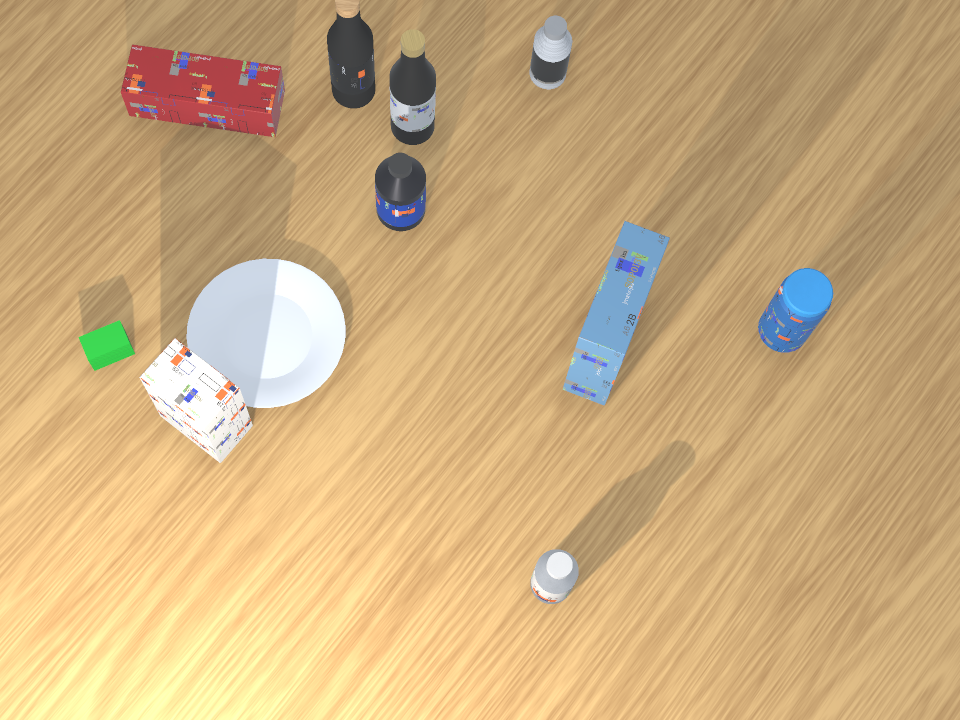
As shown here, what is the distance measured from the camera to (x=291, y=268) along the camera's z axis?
2.066 m

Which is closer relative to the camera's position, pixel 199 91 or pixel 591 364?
pixel 591 364

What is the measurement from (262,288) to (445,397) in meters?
0.281

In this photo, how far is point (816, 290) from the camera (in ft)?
6.382

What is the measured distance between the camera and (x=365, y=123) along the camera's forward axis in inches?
84.85

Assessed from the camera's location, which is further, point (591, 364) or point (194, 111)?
point (194, 111)

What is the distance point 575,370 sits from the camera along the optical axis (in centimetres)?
196.0

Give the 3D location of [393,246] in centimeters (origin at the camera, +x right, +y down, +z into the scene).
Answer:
(-11.5, -15.1, 210.0)

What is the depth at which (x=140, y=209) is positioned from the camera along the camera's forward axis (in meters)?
2.102

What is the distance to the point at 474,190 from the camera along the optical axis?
2131mm

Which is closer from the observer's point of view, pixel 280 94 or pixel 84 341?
pixel 84 341

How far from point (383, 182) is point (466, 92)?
0.244 metres

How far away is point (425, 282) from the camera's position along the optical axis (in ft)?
6.845

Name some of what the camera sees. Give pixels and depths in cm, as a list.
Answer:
- bottle (412, 91): 200.9 cm
- plate (269, 330): 205.2 cm

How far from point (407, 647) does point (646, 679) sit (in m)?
0.296

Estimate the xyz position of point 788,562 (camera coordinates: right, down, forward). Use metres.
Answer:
(0.389, 0.255, 1.989)

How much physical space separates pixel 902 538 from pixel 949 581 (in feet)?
0.255

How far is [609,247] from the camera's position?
2113 mm
